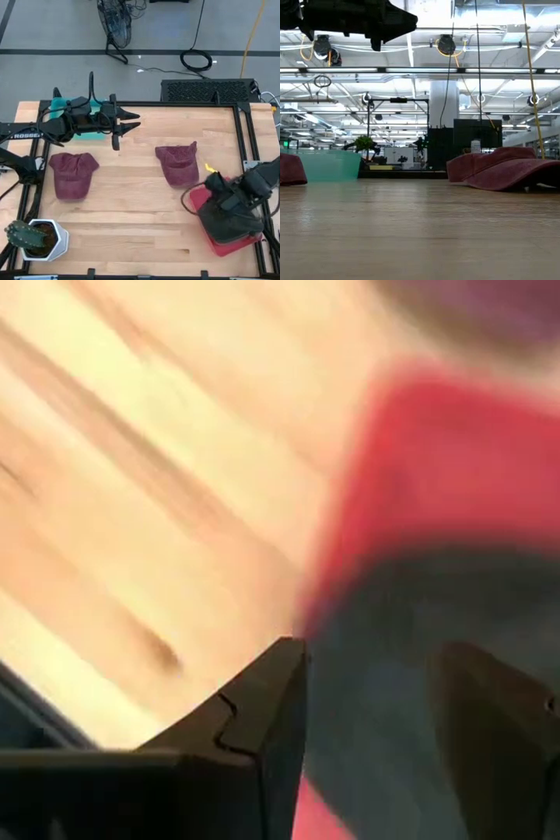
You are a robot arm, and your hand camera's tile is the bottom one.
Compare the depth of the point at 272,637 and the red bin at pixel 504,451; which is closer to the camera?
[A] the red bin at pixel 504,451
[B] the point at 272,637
A
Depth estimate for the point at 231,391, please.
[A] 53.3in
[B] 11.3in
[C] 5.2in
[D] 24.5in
B
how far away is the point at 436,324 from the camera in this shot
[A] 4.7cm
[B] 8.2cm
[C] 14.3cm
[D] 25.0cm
D
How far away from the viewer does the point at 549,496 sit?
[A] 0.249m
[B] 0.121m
A
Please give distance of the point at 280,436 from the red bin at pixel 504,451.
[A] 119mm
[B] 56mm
A
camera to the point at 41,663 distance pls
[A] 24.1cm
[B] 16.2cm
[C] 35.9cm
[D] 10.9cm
C
